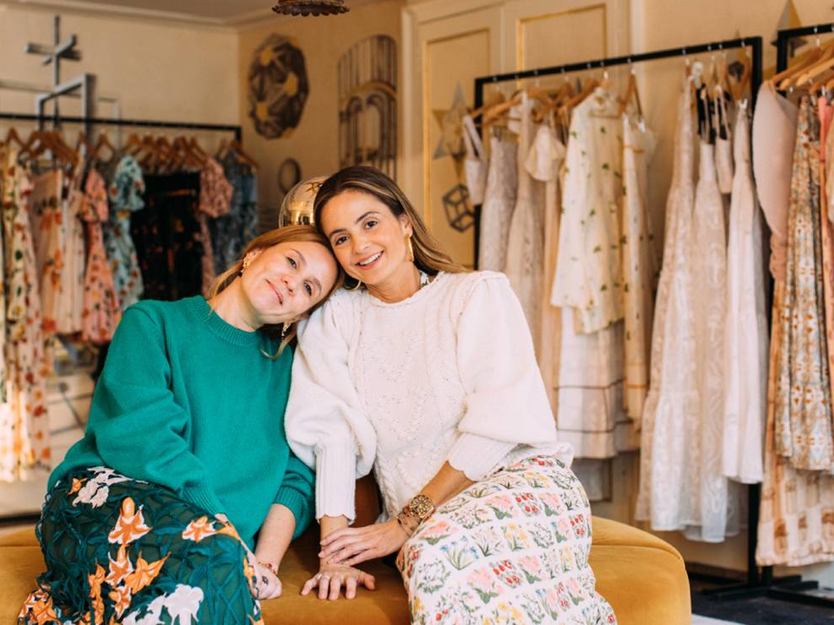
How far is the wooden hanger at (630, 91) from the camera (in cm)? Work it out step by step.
Edge pixels: (631, 70), (639, 117)
True size ≈ 18.1 cm
Size in pixels = √((639 − 631)² + (117 − 70)²) = 48 px
Focal length ≈ 1140 px
Distance from the camera = focal length × true size / size in pixels = 1140 × 18.1 / 48 = 429.9 cm
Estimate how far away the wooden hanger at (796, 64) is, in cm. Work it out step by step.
Edge pixels: (770, 82), (829, 43)
True size ≈ 22.9 cm
Size in pixels = √((829 − 770)² + (82 − 43)²) = 71 px
Distance from the camera = focal length × true size / size in pixels = 1140 × 22.9 / 71 = 367.7 cm
